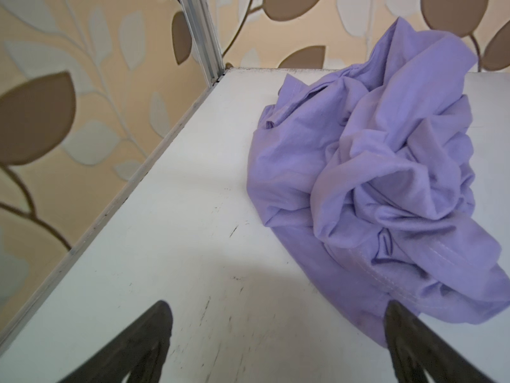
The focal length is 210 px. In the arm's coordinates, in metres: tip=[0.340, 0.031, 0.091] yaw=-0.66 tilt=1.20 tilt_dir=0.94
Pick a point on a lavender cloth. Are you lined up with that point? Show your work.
Lavender cloth: at (370, 172)
Where the gripper would land if it went straight down: (284, 346)
Offset right in the picture ~ 0.060 m
Offset up in the picture ~ 0.072 m
Picture right, in the arm's axes = (cos(yaw), sin(yaw)) = (cos(-0.66), sin(-0.66)) = (0.790, -0.613)
Picture up, in the arm's axes = (-sin(yaw), cos(yaw)) = (0.613, 0.790)
Move = offset right * picture right + offset up * picture up = 0.060 * (0.790, -0.613) + 0.072 * (0.613, 0.790) = (0.092, 0.020) m
New position = tip + move = (0.340, 0.031) + (0.092, 0.020) = (0.432, 0.051) m
Length of the move = sqrt(0.092**2 + 0.020**2) = 0.094 m
Lined up (within 0.02 m)? 0.094 >= 0.02, so no
